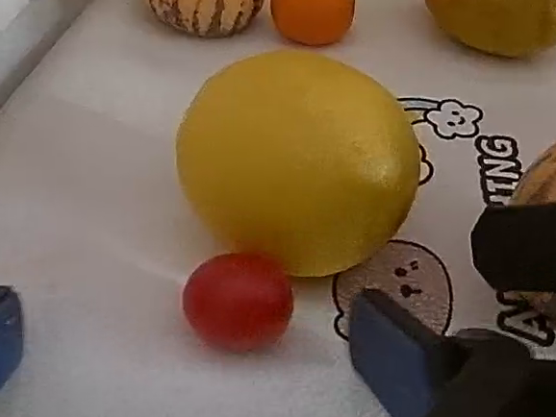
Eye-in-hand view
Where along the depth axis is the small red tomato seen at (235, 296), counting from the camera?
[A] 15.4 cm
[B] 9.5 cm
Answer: A
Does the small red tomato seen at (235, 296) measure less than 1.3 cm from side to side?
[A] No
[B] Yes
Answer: A
